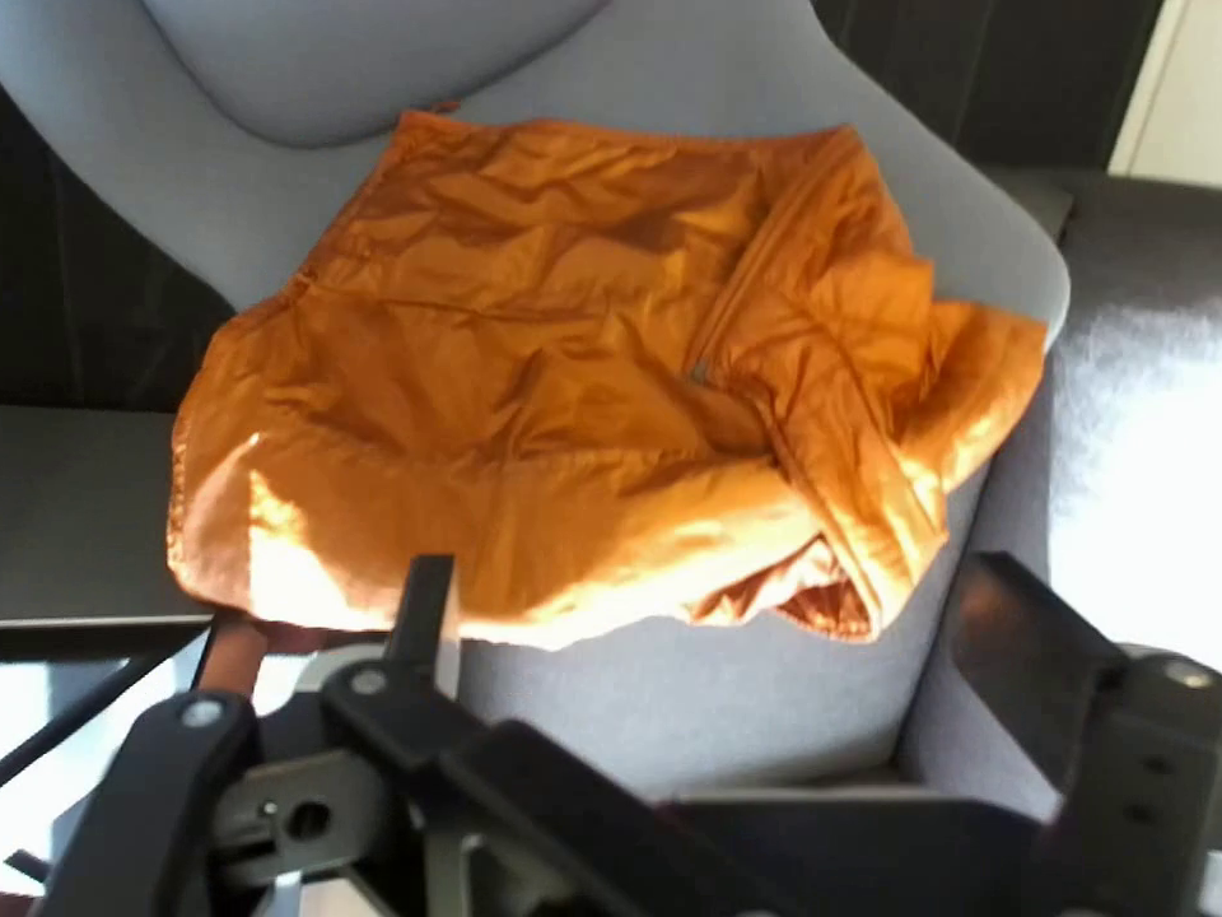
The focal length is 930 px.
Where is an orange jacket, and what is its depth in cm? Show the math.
Position in the image: (609, 373)
Endpoints: (201, 370), (1027, 397)
Span in the image = sqrt((1027 - 201)**2 + (397 - 370)**2) = 826 px
Physical span ~ 56.1 cm
Depth = focal length * physical span / span in the image = 930 * 56.1 / 826 = 63.2 cm
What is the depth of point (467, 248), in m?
0.74
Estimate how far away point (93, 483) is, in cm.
97.8
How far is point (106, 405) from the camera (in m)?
1.20
